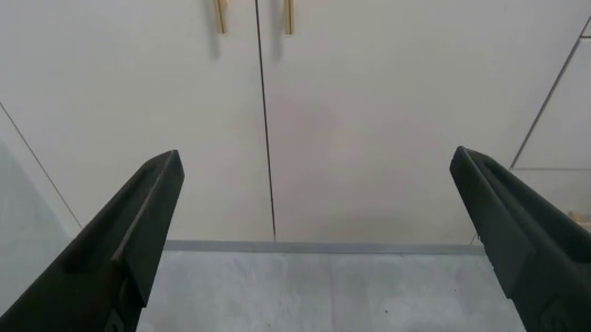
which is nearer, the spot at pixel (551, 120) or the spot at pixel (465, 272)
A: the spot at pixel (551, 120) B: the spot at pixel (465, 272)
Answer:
A
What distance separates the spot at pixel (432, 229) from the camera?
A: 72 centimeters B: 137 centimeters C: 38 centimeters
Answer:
A
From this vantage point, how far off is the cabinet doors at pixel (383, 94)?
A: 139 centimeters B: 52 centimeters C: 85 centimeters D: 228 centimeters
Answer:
B
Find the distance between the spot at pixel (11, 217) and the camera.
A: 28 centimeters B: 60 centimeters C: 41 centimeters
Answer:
B
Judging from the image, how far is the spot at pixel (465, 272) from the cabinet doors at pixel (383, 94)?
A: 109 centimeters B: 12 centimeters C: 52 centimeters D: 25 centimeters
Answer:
C
